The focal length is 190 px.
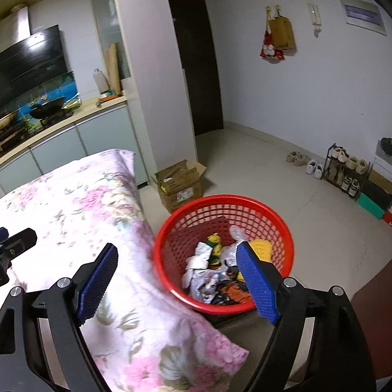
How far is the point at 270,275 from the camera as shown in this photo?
82mm

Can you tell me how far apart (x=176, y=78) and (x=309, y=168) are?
131.8 cm

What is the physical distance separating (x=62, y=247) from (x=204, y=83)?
90.84 inches

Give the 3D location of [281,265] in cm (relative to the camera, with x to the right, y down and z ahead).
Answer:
(12.7, 9.9, 23.7)

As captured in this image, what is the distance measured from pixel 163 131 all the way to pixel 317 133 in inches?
56.84

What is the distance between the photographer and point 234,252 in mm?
321

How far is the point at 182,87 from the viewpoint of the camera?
1.01m

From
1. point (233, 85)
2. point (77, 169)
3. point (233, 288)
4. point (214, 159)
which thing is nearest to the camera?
point (233, 288)

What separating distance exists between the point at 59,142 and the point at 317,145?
2.18m

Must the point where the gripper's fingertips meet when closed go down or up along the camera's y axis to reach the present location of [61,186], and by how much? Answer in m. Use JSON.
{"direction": "up", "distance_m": 0.065}

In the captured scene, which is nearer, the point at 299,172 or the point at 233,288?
the point at 233,288

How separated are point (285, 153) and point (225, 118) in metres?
1.03

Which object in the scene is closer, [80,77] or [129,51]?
[129,51]

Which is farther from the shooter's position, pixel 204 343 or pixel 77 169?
pixel 77 169

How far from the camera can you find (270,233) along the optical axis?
0.990ft

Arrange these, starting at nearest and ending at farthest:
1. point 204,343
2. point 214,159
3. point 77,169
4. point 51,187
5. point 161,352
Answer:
point 161,352, point 204,343, point 51,187, point 77,169, point 214,159

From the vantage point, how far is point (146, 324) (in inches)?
6.37

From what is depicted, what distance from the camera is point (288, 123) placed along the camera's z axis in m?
1.68

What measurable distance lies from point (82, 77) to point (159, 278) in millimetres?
1799

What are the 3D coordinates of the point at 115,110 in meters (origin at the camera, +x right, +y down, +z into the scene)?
(-0.533, -0.588, 1.083)

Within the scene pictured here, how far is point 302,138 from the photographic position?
5.331 ft

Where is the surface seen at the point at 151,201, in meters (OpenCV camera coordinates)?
(-0.339, 0.042, 1.392)

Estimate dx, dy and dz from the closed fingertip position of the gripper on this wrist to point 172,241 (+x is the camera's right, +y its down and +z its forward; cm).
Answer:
(-2.7, 4.0, 17.8)

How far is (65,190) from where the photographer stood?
38.9 cm

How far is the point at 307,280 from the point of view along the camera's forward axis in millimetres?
779

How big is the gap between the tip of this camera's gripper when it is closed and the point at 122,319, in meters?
0.13

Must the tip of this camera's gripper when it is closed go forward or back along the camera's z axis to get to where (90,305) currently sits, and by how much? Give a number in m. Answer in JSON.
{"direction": "back", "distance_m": 0.066}
